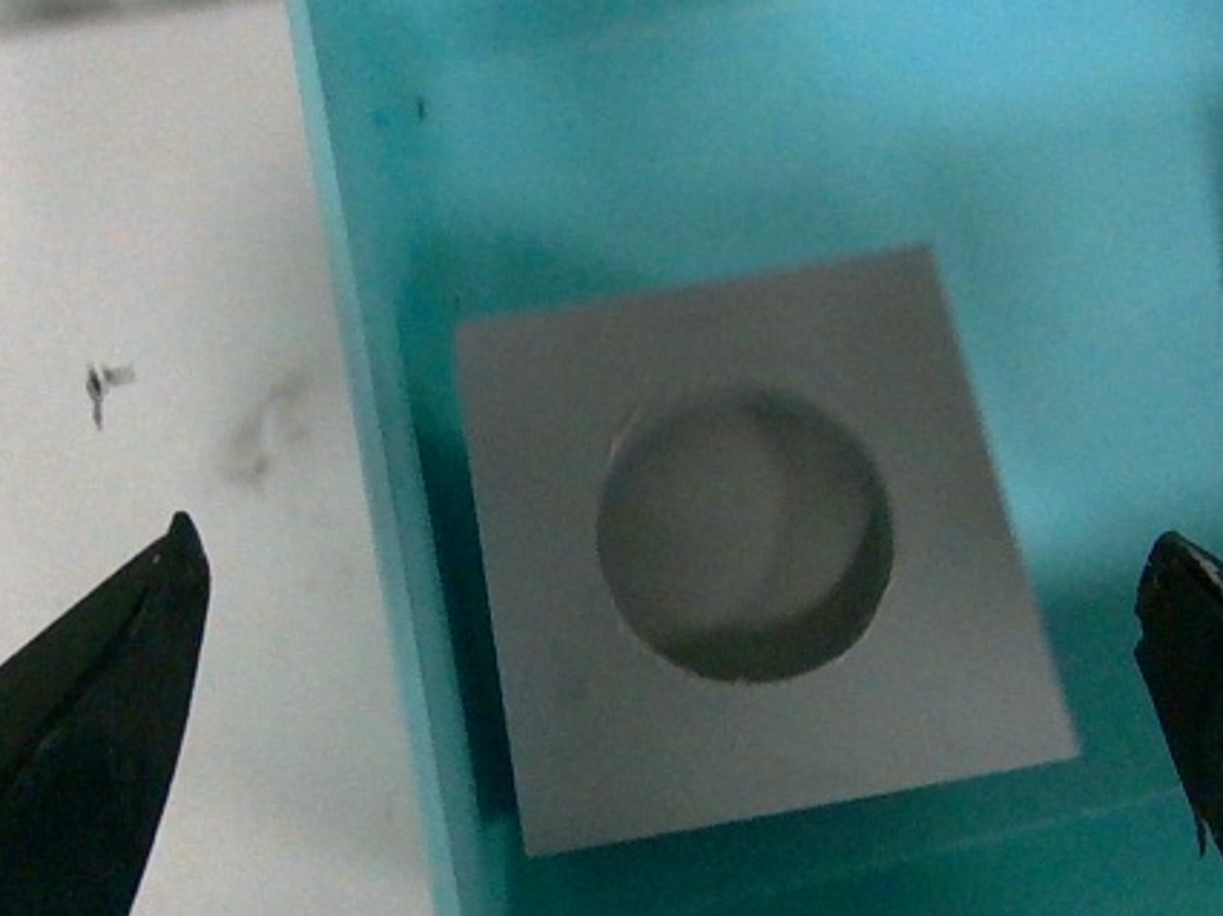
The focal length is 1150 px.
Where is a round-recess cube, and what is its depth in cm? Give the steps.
Location: (762, 549)
Edge pixels: (715, 282), (802, 806)
Size in the image = √((802 - 715)² + (806 - 282)²) = 531 px
Real size ≈ 8.9 cm
Distance = focal length × real size / size in the image = 1150 × 8.9 / 531 = 19.3 cm
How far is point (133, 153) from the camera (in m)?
0.32
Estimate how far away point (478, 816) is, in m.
0.18
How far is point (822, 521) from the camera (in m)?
0.20
